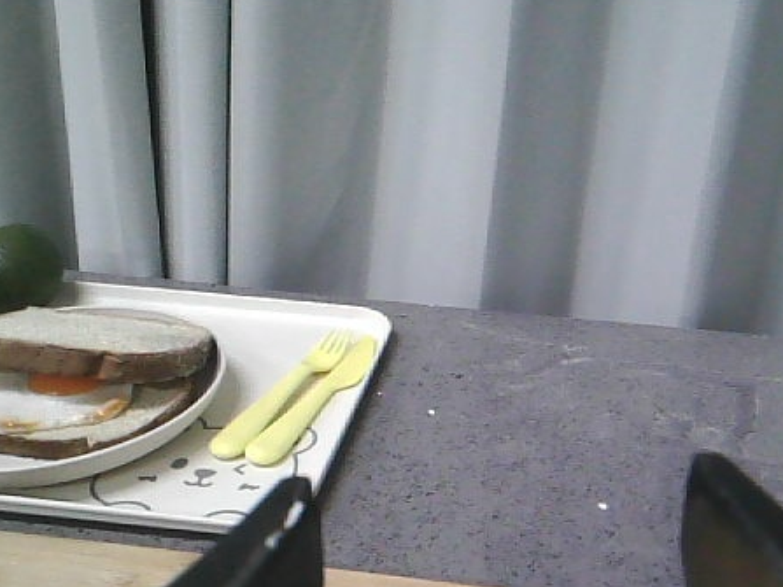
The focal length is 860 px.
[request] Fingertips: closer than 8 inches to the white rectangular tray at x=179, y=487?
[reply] no
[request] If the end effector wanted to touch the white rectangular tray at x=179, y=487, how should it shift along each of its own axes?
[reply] left: 7.0 inches, down: 7.8 inches, forward: 12.3 inches
